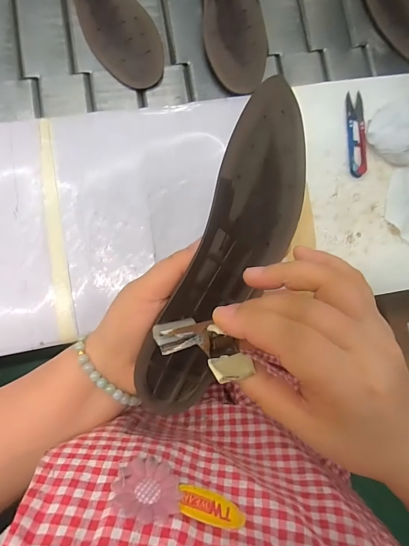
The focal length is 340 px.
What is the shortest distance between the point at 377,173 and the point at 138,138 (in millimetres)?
277

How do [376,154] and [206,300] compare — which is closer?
[206,300]

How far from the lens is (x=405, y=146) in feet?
1.243

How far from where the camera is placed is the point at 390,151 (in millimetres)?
382

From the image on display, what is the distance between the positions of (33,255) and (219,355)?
25.3cm

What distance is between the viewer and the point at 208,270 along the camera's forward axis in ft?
0.797

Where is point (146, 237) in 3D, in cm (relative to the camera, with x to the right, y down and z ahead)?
(-6.3, -3.8, 37.3)

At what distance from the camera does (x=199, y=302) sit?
244mm

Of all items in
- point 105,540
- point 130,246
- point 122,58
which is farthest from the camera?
point 122,58

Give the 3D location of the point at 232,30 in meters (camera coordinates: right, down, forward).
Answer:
(0.037, -0.325, 0.459)

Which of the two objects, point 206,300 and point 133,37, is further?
point 133,37

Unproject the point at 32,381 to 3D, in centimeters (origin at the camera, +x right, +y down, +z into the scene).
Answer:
(-12.8, 8.1, 25.7)

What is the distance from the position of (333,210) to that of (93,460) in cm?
33.3

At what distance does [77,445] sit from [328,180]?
13.95 inches

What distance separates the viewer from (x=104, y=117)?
15.42 inches

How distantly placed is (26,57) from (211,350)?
17.79 inches

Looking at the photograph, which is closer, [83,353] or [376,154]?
[83,353]

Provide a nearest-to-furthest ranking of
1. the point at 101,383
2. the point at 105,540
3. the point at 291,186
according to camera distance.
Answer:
1. the point at 105,540
2. the point at 101,383
3. the point at 291,186

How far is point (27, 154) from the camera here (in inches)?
14.78

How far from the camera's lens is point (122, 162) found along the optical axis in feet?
1.252

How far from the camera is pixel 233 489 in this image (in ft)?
0.713

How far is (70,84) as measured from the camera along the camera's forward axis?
43.7 cm

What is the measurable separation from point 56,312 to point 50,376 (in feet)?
0.381
